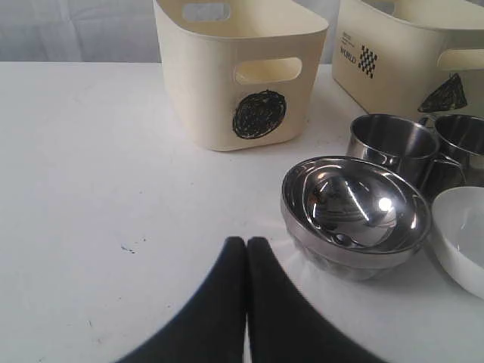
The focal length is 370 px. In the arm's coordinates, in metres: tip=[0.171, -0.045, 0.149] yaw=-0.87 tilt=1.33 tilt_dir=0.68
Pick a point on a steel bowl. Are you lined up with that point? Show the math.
Steel bowl: pixel (355, 215)
Spot straight below the gripper: below the image
Offset right in the image ~ 0.106 m
Offset up in the image ~ 0.152 m
Image right, in the arm's axes = (cos(yaw), sin(yaw)) = (cos(-0.87), sin(-0.87)) = (0.645, -0.764)
Image up, in the arm's axes = (-sin(yaw), cos(yaw)) = (0.764, 0.645)
Move = offset right * image right + offset up * image up = 0.106 * (0.645, -0.764) + 0.152 * (0.764, 0.645) = (0.184, 0.017) m
Goal = tip + move = (0.171, -0.045) + (0.184, 0.017) = (0.355, -0.028) m
Length of the move = sqrt(0.184**2 + 0.017**2) = 0.185 m
Lined up (within 0.02 m)? 0.185 >= 0.02, so no
